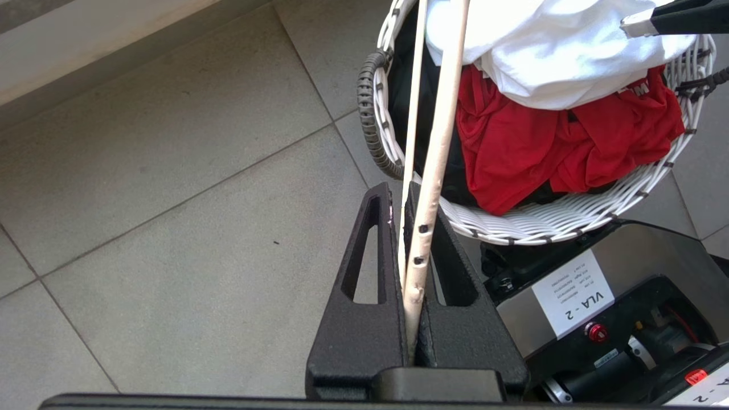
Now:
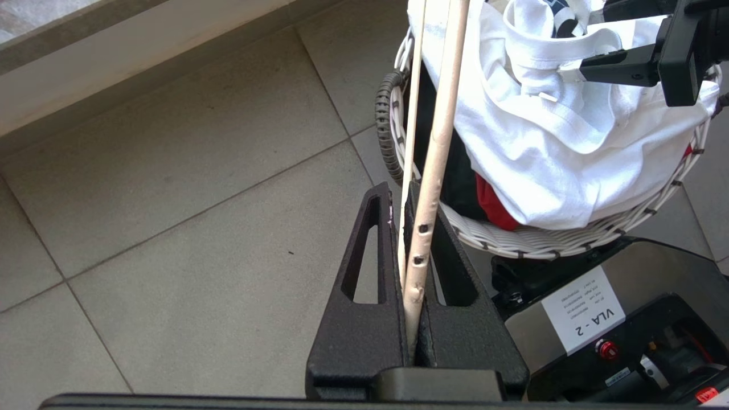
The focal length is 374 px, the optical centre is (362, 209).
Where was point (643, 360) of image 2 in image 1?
[631, 340]
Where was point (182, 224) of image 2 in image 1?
[161, 216]
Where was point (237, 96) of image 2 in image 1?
[213, 80]
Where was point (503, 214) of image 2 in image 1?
[493, 198]
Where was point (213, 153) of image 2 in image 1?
[191, 141]
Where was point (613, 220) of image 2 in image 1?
[605, 203]
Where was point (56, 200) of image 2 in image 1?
[22, 194]
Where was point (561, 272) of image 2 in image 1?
[552, 256]
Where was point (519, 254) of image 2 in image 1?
[510, 241]
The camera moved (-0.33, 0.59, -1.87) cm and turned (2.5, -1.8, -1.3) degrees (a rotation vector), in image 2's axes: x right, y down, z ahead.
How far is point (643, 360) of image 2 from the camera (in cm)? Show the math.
Match in image 1: (631, 340)
Lens distortion: small
With the camera's turn undone = (631, 340) rotated by (-2.5, 1.8, 1.3) degrees = (651, 369)
Disparity in y = 369 - 360 = 9 px, too small to triangulate
Depth: about 54.3 cm
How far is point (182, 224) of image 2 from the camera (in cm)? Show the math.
Match in image 1: (161, 216)
Lens distortion: small
With the camera's turn undone = (161, 216) rotated by (-2.5, 1.8, 1.3) degrees = (175, 228)
Disparity in x = 175 - 182 = -7 px, too small to triangulate
Depth: about 70.1 cm
